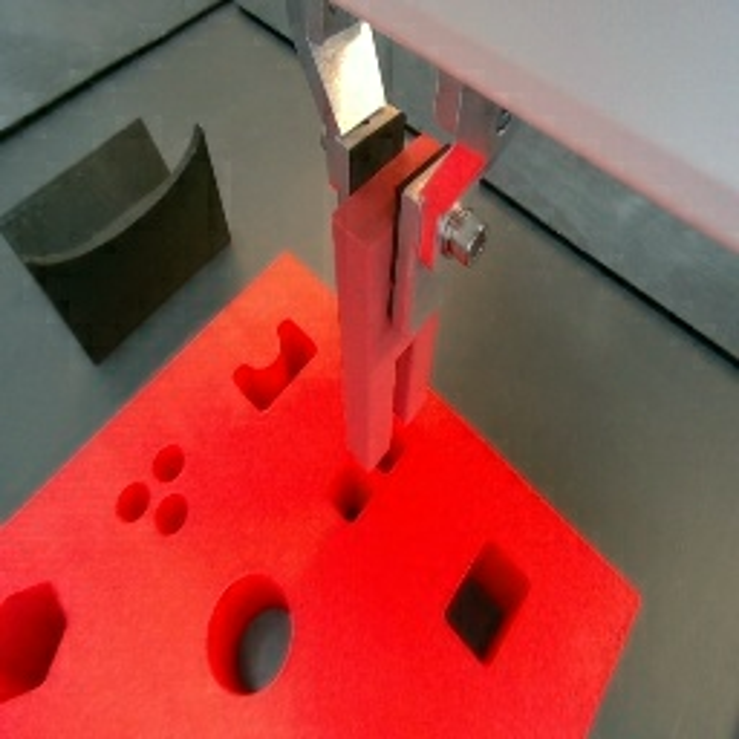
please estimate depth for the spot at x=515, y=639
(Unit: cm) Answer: about 18.5 cm
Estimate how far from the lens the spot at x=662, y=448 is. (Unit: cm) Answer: about 27.4 cm
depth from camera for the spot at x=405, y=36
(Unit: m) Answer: about 0.080 m
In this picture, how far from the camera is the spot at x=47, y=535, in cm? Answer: about 20.5 cm
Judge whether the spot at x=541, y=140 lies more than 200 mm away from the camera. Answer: yes
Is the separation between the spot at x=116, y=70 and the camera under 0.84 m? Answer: yes
